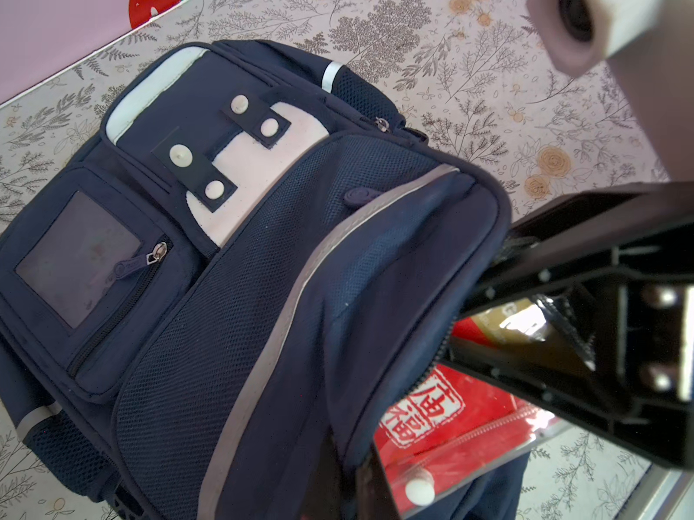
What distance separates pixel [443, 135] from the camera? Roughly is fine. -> The depth is 348 mm.
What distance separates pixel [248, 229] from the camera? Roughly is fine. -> The depth is 202 mm.
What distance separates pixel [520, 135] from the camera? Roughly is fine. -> The depth is 350 mm.
